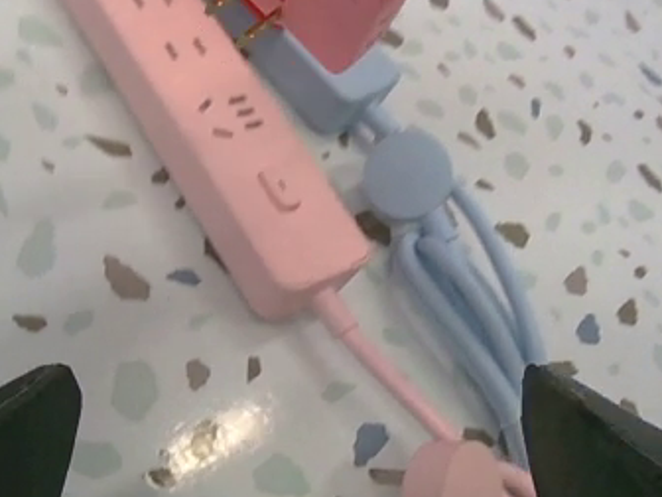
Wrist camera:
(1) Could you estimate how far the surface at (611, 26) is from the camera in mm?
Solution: approximately 525 mm
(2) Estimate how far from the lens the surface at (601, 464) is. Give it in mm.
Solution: approximately 105 mm
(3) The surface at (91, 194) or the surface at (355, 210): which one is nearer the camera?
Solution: the surface at (91, 194)
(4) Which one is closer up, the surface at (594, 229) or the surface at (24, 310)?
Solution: the surface at (24, 310)
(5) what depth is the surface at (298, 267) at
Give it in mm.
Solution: approximately 266 mm
